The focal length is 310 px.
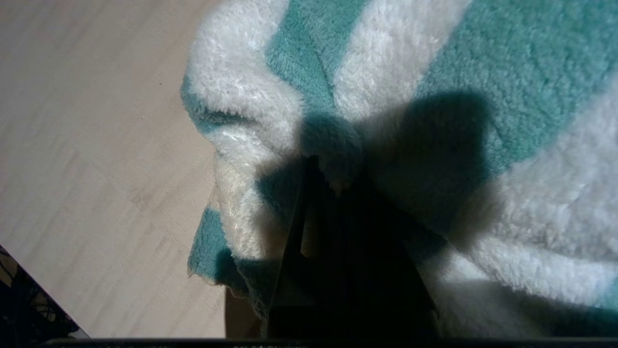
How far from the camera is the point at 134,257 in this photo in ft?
0.538

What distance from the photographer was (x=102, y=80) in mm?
170

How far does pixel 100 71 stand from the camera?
17.0 centimetres

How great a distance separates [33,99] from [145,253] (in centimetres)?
11.1

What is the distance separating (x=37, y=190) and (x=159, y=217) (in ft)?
0.257

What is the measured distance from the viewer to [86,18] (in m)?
0.172

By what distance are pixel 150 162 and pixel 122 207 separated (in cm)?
2.9

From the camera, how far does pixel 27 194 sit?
17.7 cm

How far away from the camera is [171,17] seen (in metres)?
0.164

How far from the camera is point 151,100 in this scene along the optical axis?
0.539 feet

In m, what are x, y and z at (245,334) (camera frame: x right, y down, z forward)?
(-0.031, 0.078, 0.150)

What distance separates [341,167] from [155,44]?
0.127 m

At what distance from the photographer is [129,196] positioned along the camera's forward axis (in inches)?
6.51

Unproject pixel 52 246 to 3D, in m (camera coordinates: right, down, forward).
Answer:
(-0.143, 0.040, 0.173)
